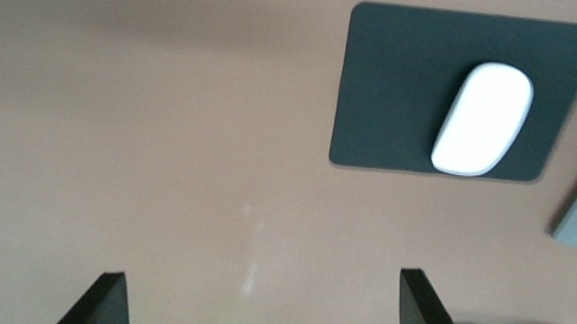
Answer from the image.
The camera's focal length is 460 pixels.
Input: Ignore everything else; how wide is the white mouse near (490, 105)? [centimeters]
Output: 6.3 centimeters
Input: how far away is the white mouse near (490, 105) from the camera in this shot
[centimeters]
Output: 38.0 centimeters
